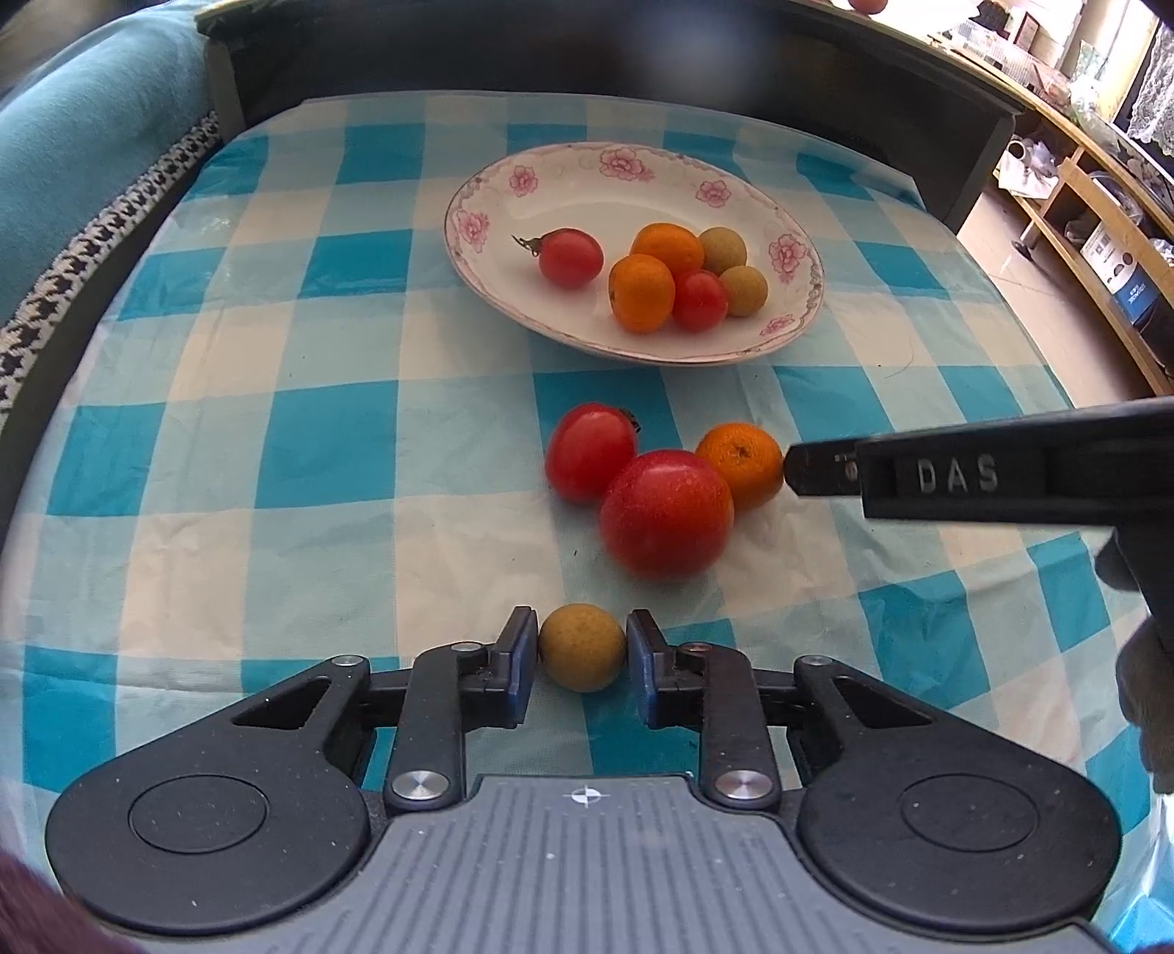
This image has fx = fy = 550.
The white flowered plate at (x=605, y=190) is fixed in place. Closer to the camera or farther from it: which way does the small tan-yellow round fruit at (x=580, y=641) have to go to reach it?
farther
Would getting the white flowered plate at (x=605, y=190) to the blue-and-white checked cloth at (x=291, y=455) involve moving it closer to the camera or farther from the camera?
closer
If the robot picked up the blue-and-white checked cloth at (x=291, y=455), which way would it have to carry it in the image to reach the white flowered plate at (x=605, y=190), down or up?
up
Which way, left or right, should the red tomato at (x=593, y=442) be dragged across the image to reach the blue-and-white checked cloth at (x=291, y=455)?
left
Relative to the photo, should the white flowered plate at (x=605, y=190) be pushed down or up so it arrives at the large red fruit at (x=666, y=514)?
down
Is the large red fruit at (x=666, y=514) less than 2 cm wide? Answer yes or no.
no
